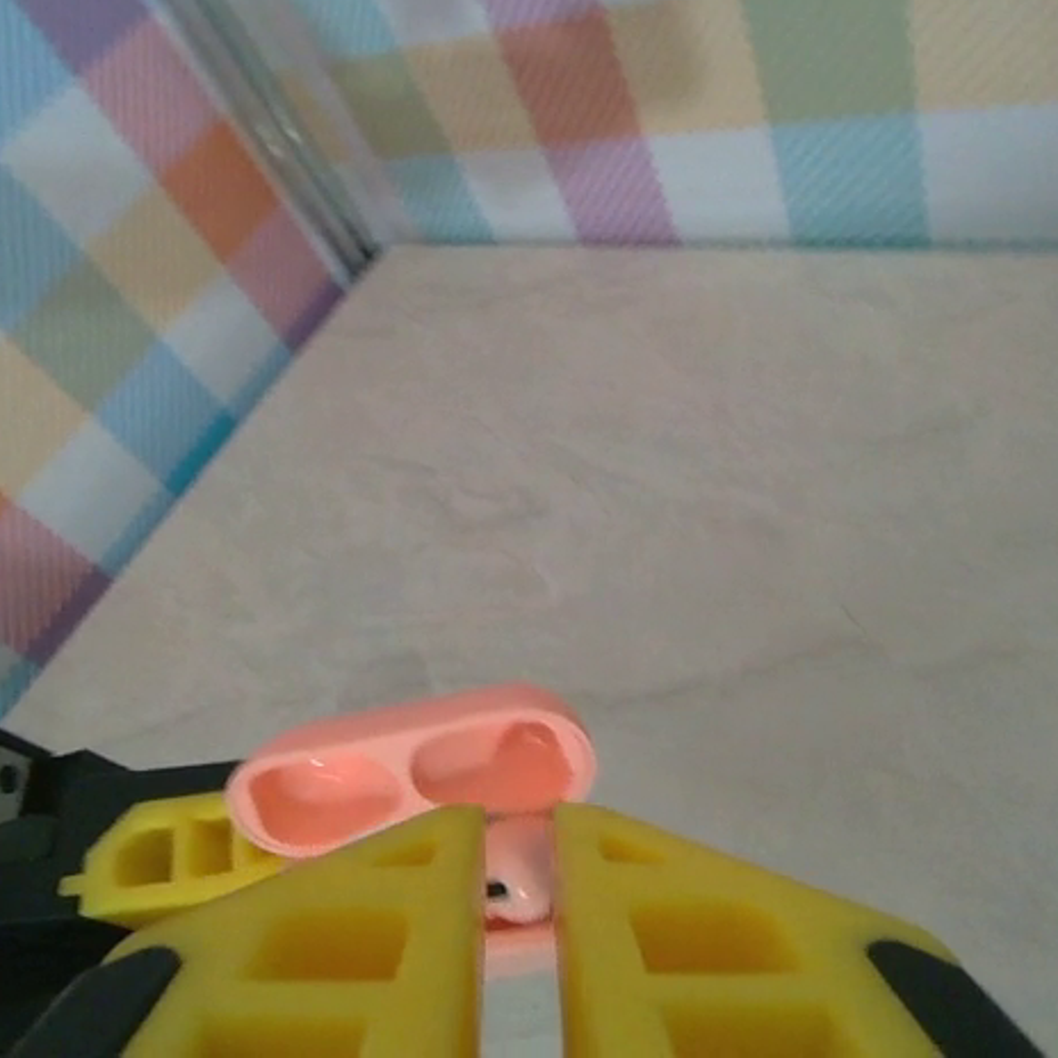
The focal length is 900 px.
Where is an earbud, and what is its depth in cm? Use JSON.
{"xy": [521, 842], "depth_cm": 13.3}
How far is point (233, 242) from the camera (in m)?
0.776
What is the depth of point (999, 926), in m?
0.318
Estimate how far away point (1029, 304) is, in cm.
48.2
